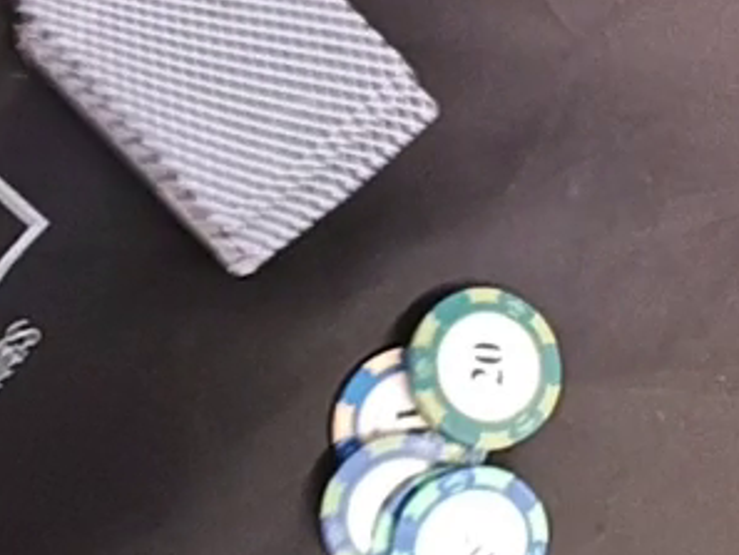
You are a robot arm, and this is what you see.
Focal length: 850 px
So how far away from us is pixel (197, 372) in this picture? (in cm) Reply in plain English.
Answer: The distance between the lens and pixel (197, 372) is 20.6 cm.
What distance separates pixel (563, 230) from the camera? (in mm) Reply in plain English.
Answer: Relative to the camera, pixel (563, 230) sits at a depth of 224 mm.
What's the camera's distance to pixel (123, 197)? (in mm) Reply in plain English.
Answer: In camera coordinates, pixel (123, 197) has a depth of 212 mm.
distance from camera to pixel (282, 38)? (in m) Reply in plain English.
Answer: In camera coordinates, pixel (282, 38) has a depth of 0.198 m.
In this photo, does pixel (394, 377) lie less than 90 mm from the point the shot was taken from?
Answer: No
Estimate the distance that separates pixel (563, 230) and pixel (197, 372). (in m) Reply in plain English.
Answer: The 3D distance between pixel (563, 230) and pixel (197, 372) comes to 0.103 m.
